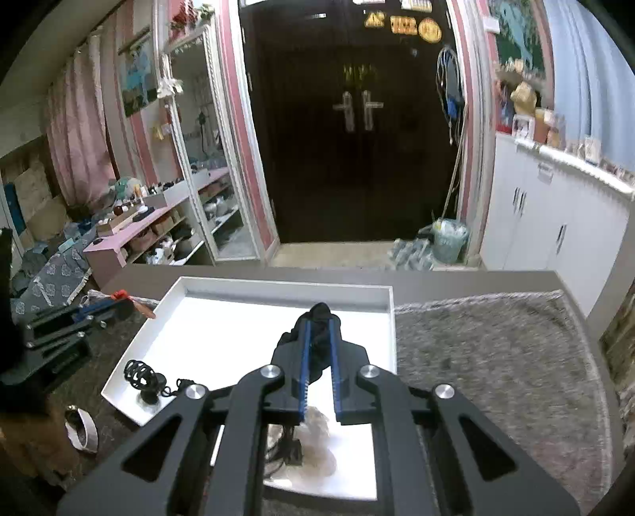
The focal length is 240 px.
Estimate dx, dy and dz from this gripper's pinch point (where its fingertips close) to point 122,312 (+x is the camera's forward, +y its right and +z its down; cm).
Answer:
(3.0, -17.2, 0.8)

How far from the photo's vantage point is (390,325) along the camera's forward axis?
255 millimetres

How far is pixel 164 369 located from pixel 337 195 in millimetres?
1656

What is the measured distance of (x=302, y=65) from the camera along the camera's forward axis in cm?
123.5

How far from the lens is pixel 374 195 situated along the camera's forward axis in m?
1.69

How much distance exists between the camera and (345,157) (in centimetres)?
157.2

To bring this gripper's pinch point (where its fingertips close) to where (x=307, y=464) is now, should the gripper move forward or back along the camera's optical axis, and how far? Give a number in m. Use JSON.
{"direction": "forward", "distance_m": 0.021}

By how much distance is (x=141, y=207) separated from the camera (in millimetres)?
1243

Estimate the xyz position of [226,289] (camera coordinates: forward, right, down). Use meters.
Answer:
(0.351, -0.139, 0.043)

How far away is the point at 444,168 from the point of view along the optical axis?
4.806 ft

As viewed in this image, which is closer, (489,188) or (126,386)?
(126,386)

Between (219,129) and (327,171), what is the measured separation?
0.80m

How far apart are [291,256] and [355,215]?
1.908 feet

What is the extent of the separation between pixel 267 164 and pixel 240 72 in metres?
0.74

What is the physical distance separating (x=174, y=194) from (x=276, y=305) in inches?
57.35

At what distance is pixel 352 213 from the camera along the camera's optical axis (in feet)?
5.91

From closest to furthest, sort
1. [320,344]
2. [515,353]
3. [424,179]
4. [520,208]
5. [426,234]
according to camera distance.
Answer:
1. [320,344]
2. [515,353]
3. [520,208]
4. [424,179]
5. [426,234]

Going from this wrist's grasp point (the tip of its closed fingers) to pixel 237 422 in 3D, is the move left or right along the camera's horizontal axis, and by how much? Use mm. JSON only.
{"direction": "left", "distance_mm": 22}

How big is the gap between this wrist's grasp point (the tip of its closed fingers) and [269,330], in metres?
0.19

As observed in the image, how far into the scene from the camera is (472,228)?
1.40 meters

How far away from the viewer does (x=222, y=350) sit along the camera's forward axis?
0.28m

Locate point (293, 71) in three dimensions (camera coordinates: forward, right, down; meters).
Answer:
(1.268, -0.167, -1.264)

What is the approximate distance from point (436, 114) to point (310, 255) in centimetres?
138.6

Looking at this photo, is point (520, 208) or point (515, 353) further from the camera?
point (520, 208)

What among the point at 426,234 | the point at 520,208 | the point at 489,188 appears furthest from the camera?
the point at 426,234

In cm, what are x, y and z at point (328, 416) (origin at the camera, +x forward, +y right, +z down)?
(19.8, 0.9, 14.8)

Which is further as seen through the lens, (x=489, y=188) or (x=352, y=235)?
(x=352, y=235)
